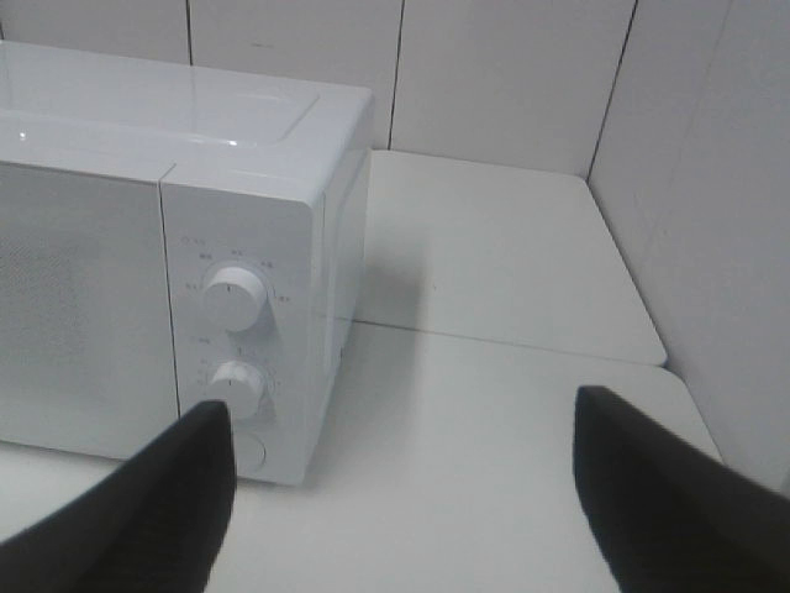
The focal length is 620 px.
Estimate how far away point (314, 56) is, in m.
1.023
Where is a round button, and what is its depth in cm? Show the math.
Pixel: (235, 290)
Endpoints: (203, 284), (261, 310)
Apparent size = √((261 − 203)² + (310 − 284)²) = 64 px
Actual size ≈ 3.7 cm
Distance from the camera = focal length × actual size / apparent size = 620 × 3.7 / 64 = 35.8 cm
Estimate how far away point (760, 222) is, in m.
0.559
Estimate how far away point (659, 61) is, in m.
0.844
